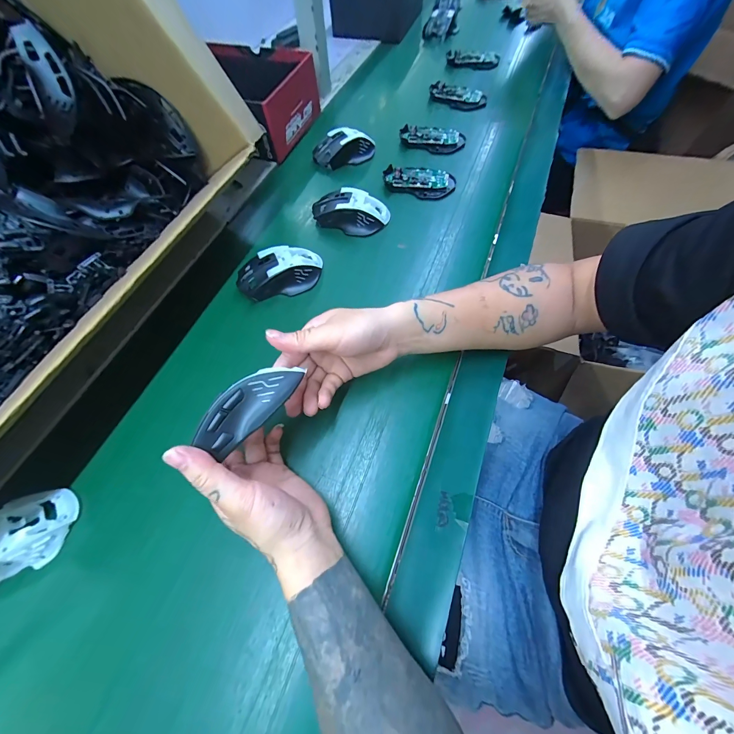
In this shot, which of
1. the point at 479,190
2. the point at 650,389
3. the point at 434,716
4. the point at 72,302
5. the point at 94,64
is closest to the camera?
the point at 434,716

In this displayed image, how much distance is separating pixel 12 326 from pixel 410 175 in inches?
21.14

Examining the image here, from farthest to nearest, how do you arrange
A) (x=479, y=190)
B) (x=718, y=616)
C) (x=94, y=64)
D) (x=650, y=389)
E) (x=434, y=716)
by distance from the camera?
(x=479, y=190) → (x=94, y=64) → (x=650, y=389) → (x=434, y=716) → (x=718, y=616)

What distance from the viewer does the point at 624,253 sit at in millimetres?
272

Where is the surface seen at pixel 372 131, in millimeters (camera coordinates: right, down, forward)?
(19, -767, 1005)

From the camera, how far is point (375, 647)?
0.212 metres

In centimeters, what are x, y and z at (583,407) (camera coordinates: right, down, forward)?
(36.1, 6.8, 51.5)

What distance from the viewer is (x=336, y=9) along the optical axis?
745 mm

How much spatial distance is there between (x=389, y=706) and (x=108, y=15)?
649 millimetres

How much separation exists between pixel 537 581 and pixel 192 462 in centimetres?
38.8

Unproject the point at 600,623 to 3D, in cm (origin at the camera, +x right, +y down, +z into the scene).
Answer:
(15.3, 16.8, 20.2)

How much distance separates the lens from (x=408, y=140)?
0.560 m

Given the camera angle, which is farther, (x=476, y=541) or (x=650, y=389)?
(x=476, y=541)

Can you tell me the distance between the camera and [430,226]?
0.468m

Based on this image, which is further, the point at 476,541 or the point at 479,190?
the point at 479,190

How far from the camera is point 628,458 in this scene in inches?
9.80

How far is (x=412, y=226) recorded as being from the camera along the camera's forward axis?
1.544ft

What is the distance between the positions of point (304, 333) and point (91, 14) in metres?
0.414

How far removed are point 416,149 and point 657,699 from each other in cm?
69.8

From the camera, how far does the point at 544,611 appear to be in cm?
34.2

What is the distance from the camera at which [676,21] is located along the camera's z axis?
1.632ft

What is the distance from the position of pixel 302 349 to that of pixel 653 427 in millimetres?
277

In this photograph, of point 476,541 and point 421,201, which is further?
point 421,201
